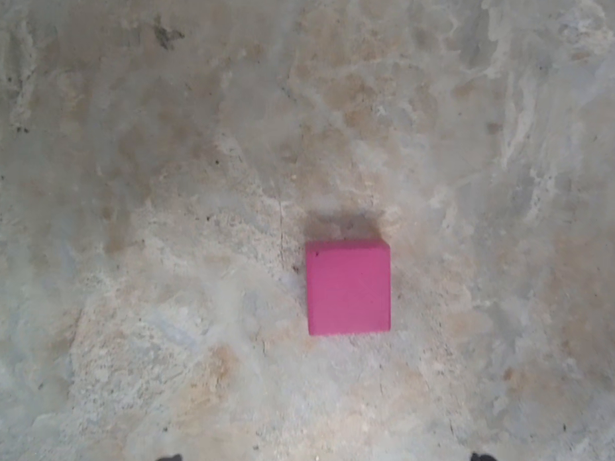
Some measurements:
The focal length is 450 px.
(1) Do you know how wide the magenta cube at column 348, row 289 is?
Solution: 3.0 cm.
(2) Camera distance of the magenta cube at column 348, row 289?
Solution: 15.6 cm.
